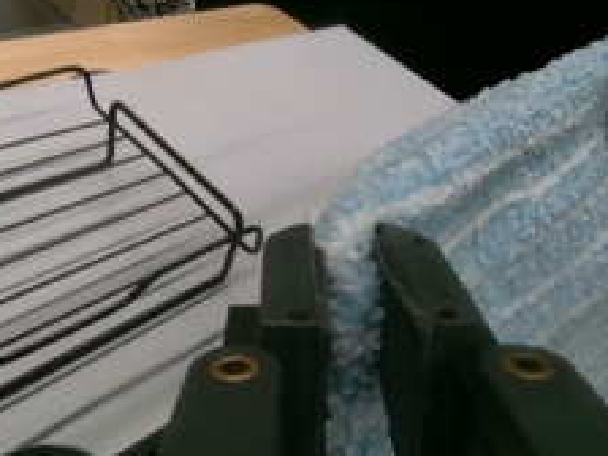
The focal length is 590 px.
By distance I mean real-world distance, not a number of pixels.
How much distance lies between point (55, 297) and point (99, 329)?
2.8 centimetres

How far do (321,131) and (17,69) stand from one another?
22.8cm

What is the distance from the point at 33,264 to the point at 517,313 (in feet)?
0.741

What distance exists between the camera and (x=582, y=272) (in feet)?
0.554

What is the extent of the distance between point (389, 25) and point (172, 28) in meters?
0.864

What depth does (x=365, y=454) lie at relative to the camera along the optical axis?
94mm

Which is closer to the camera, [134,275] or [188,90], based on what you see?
[134,275]

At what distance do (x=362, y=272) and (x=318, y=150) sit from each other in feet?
1.066

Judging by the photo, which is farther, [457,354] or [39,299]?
[39,299]

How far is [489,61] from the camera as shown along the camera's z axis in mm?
1167

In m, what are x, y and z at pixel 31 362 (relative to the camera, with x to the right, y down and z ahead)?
(-0.115, 0.057, 0.243)

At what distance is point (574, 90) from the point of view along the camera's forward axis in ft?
0.474

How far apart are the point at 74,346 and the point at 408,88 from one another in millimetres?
376

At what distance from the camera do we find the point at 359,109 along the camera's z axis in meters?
0.473

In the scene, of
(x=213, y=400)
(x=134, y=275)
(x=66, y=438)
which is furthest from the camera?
(x=134, y=275)

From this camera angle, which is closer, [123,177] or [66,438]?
[66,438]

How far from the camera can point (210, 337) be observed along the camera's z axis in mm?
276

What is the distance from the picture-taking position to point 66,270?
283mm

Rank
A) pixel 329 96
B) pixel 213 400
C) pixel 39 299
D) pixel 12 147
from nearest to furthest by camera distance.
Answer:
pixel 213 400 → pixel 39 299 → pixel 12 147 → pixel 329 96

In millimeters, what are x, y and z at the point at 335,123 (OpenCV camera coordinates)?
(23, -79, 450)

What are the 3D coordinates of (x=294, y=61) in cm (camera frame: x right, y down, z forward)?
(-0.8, -14.3, 50.9)

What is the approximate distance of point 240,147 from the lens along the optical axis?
395 millimetres

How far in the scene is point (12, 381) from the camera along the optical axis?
0.234 m
